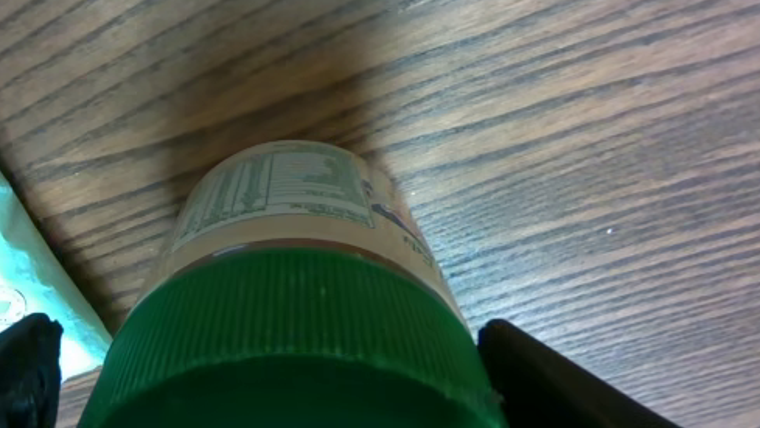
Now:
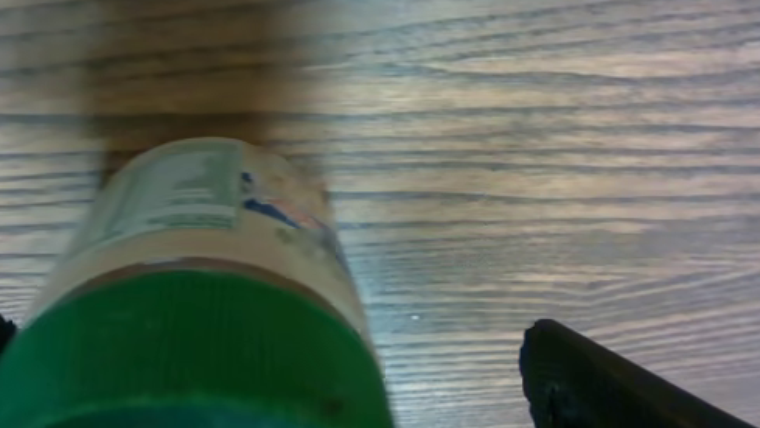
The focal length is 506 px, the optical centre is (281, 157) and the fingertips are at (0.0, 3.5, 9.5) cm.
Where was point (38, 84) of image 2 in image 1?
[176, 107]
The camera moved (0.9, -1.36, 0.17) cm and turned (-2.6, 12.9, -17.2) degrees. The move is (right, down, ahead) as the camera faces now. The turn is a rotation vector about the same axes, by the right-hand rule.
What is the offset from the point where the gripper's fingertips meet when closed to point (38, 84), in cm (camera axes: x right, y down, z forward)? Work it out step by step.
Same point in image 1: (176, 107)
Lens distortion: small
Corrected for the turn = (176, 107) rotated by (2.6, -12.9, 17.2) degrees = (75, 30)
Disparity in y = 30 - 84 = -54 px
Pixels from centre = 30 - 157 = -127 px
Depth = (focal length * move down - pixels from centre * move ahead) / disparity = (506 * (-1.36) - (-127) * 0.17) / (-54) = (-688.16 - (-21.59)) / (-54) = -666.57 / (-54) = 12.3 cm
Right of the camera = (x - centre x) * depth / focal length = (38 - 281) * 12.3 / 506 = -5.9 cm
Down from the camera = (y - centre y) * depth / focal length = (84 - 157) * 12.3 / 506 = -1.8 cm
From the fingertips = (right, down, depth) - fingertips = (-5.9, -1.8, 12.3) - (0.0, 3.5, 9.5) = (-5.9, -5.3, 2.8) cm
Would closing now pinch that exact spot? no
